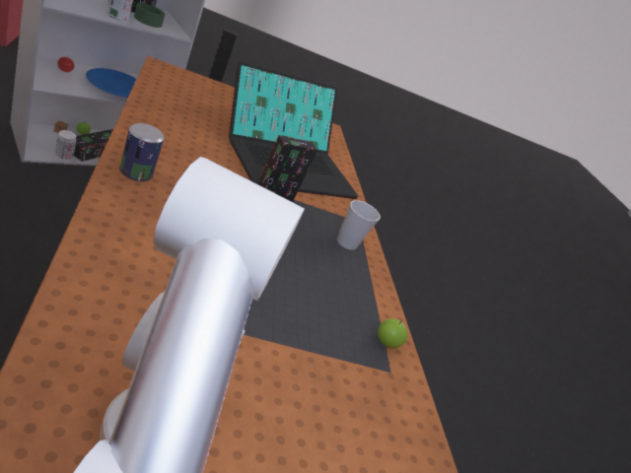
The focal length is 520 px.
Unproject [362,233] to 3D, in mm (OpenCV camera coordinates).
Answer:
(114, -8, 1258)

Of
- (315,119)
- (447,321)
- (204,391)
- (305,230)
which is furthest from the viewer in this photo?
(447,321)

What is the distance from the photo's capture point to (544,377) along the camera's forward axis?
95.69 inches

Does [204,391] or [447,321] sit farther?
[447,321]

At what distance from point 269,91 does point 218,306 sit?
121.2 cm

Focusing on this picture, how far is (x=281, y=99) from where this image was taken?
1.553 m

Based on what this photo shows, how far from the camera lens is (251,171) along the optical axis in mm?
1375

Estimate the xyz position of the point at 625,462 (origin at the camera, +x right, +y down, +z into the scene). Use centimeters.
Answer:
(130.8, 95.5, 218.3)

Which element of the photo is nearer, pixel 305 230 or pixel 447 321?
pixel 305 230

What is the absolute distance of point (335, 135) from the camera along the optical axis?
1.867 m

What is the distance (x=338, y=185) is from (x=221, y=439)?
0.919 m

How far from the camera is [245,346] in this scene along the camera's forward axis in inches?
35.53

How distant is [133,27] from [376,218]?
1.332m

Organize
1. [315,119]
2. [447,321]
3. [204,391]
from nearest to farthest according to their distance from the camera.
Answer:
[204,391], [315,119], [447,321]

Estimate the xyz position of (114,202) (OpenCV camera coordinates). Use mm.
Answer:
(-412, -70, 1064)

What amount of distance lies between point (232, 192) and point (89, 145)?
2.071 metres

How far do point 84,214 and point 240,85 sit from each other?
2.157ft

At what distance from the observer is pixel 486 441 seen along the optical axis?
194.1cm

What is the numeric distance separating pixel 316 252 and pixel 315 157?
1.594 feet

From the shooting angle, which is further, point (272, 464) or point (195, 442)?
point (272, 464)

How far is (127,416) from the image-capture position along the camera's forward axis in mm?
382

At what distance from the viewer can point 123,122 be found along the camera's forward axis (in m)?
1.328

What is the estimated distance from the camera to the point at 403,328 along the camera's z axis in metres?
1.036
